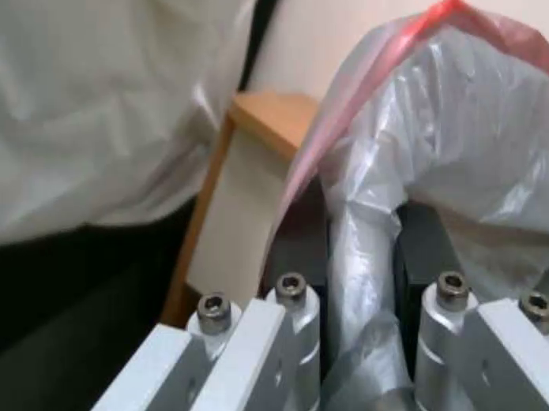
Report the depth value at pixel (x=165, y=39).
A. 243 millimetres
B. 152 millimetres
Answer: A.
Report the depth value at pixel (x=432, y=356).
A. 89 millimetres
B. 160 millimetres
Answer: A.
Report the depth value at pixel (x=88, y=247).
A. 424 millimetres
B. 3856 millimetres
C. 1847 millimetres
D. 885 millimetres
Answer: A.
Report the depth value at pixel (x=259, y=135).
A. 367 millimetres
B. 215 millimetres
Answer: A.
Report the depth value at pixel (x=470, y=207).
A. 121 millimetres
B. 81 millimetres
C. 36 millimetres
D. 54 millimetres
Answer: A.
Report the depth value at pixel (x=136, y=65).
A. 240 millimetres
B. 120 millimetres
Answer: A.
